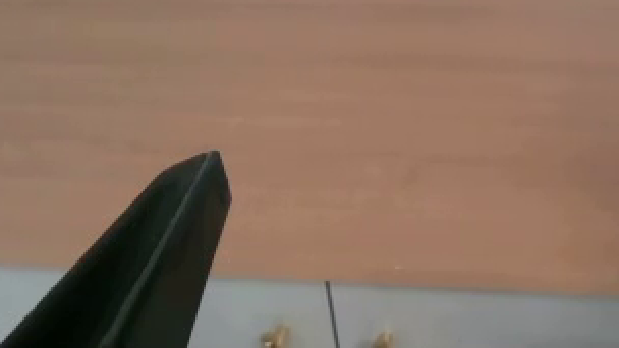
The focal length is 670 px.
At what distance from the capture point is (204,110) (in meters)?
0.57

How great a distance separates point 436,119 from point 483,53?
11.5cm

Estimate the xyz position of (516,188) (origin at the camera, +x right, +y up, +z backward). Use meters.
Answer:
(0.146, -0.010, -0.455)

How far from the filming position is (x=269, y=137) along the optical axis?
0.53 metres

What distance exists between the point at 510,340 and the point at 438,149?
0.497ft

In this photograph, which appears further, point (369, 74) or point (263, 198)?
point (369, 74)

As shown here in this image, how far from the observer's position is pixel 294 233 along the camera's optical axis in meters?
0.45

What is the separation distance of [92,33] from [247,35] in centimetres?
15.3

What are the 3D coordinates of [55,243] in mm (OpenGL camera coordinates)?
(-164, -46, -469)

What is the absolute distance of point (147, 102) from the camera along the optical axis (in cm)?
59.1

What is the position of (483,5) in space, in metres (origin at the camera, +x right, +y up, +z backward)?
(0.181, 0.177, -0.680)

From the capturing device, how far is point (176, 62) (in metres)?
0.64

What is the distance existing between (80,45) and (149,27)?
6.6 cm

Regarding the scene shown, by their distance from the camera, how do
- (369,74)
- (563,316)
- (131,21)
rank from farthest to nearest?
(131,21)
(369,74)
(563,316)

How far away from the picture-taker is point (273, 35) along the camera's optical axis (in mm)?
663

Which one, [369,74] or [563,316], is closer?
[563,316]

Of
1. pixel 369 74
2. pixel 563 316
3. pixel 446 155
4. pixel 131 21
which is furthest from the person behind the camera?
pixel 131 21

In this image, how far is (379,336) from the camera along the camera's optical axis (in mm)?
470

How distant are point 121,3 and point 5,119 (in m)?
0.21

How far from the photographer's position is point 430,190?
463 millimetres

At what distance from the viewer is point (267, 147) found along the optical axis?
20.53 inches

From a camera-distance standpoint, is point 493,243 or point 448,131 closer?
point 493,243

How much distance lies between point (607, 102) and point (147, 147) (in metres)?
0.37
